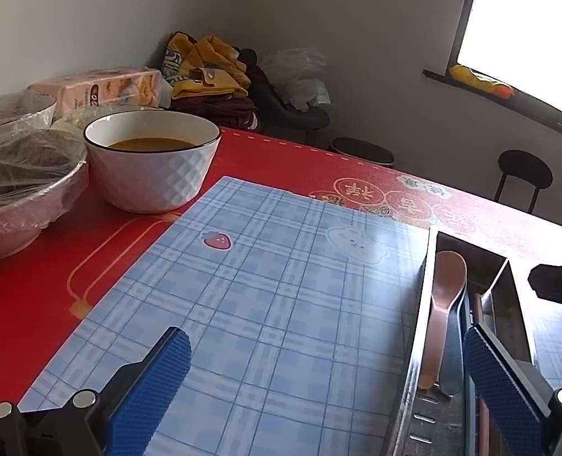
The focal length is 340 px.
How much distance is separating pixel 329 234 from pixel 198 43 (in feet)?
2.539

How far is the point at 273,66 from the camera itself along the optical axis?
39.20 inches

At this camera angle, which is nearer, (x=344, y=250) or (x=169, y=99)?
(x=344, y=250)

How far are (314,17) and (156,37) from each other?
60.0 centimetres

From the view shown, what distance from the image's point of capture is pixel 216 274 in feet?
0.866

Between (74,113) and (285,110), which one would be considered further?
(285,110)

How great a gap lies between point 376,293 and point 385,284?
0.061 ft

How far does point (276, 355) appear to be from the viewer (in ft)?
0.678

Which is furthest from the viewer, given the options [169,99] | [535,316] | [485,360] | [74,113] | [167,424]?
[169,99]

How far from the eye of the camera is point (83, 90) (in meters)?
0.461

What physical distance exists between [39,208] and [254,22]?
1188 millimetres

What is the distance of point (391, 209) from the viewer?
1.405 ft

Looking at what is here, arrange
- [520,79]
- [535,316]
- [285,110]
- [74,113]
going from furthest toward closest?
1. [520,79]
2. [285,110]
3. [74,113]
4. [535,316]

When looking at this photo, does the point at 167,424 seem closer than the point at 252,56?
Yes

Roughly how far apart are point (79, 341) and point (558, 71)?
1725mm

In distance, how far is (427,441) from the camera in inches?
6.18

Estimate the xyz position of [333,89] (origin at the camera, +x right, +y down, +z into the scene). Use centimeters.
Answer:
(18.2, -51.2, 117.3)

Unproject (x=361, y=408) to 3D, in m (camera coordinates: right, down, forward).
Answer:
(0.045, 0.108, 0.177)

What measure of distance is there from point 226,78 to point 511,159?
3.434 feet

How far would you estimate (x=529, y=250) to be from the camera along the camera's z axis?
1.306 ft

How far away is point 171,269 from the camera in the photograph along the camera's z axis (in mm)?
260

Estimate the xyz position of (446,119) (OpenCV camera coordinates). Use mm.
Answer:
(609, -414, 1115)

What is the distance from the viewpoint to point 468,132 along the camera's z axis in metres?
1.114
